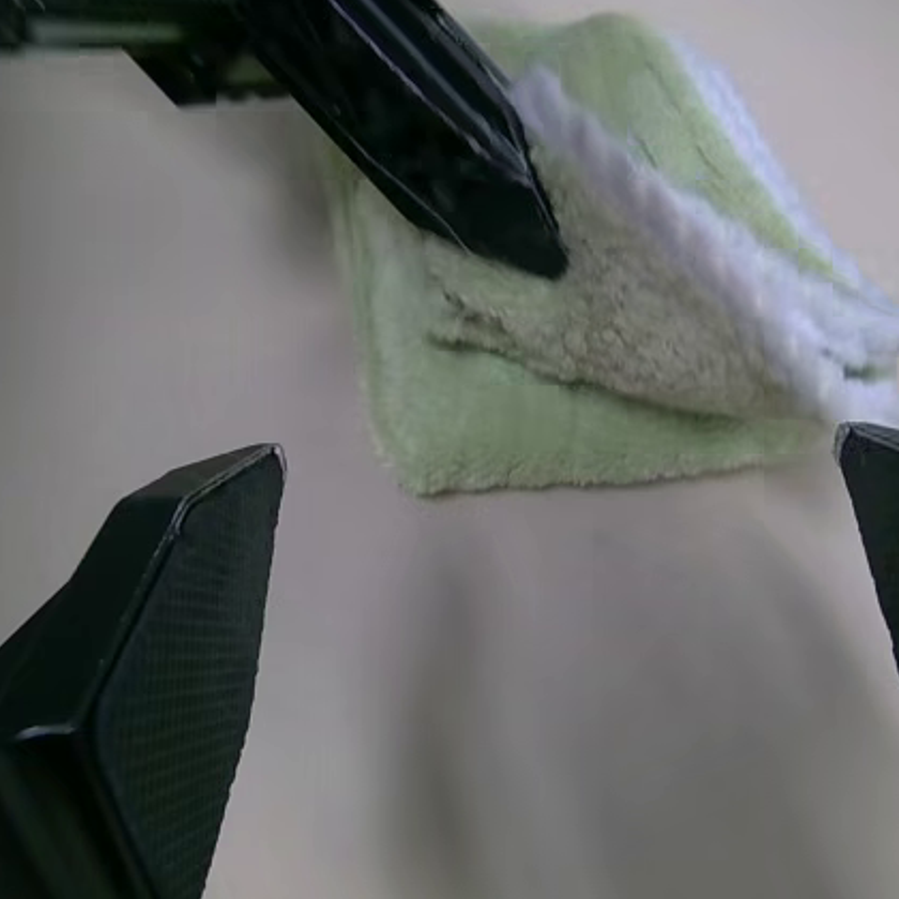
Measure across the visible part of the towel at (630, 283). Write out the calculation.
Physical size ≈ 9.4 cm
Edges: (581, 25), (667, 475)
Size in the image = √((667 - 581)² + (475 - 25)²) = 458 px
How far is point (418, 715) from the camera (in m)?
0.154
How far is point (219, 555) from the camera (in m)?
0.080
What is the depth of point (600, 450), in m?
0.184
